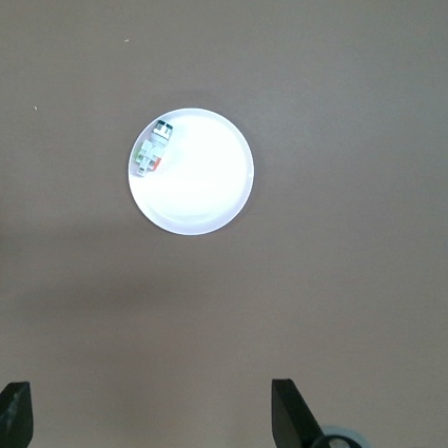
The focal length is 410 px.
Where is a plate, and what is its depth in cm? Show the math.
Position in the image: (198, 188)
Edge pixels: (128, 171), (253, 171)
Apparent size = 253 - 128 = 125 px
True size ≈ 18.5 cm
Depth = focal length · true size / apparent size = 410 · 18.5 / 125 = 60.7 cm
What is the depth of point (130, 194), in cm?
62.6
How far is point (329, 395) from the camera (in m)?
0.670
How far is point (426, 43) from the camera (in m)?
0.572
